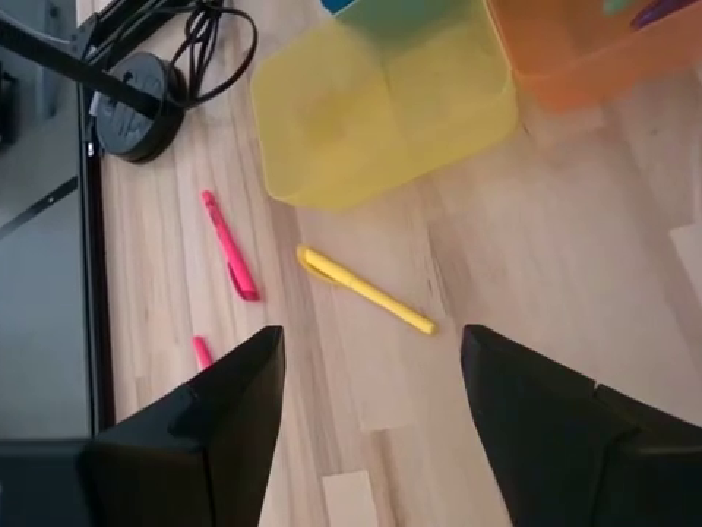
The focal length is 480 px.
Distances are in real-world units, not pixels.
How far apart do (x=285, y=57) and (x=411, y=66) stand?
103 millimetres

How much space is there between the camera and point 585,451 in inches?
2.52

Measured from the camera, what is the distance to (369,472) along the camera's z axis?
1.146 feet

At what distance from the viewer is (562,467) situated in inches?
2.74

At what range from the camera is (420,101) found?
38.1 cm

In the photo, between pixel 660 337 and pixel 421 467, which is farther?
pixel 421 467

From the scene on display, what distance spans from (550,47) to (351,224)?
0.193 metres

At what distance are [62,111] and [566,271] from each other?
2.784 m

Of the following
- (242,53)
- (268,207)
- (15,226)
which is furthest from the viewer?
(15,226)

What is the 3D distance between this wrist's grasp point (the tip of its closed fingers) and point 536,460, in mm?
42

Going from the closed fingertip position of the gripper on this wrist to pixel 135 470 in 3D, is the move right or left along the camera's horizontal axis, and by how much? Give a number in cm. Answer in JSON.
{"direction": "left", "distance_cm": 2.5}

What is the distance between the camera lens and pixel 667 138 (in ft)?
0.966

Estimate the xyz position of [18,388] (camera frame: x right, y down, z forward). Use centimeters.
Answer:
(-157.6, 59.2, 216.2)

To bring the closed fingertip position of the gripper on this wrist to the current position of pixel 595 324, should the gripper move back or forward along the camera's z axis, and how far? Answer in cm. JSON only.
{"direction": "forward", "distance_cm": 18.6}

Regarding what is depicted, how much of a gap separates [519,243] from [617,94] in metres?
0.114

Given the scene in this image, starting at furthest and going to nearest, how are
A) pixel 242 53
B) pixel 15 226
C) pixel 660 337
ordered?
pixel 15 226 → pixel 242 53 → pixel 660 337

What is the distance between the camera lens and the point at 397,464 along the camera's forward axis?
341 mm

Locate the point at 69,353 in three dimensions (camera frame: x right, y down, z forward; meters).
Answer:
(-1.229, 0.392, 2.007)

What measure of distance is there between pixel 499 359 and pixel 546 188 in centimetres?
26.7

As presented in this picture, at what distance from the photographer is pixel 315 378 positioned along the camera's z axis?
38.6cm

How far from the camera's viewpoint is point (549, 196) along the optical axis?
0.323 meters

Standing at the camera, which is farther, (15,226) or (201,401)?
(15,226)

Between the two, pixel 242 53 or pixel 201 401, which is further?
pixel 242 53

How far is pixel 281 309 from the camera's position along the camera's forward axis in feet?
1.361

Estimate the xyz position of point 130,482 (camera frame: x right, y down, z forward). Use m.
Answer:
(-0.019, 0.019, 0.040)

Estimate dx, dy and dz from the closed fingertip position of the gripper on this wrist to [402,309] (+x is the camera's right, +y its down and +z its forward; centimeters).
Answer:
(3.2, 1.4, 24.2)

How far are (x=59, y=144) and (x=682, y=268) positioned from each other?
9.051 ft
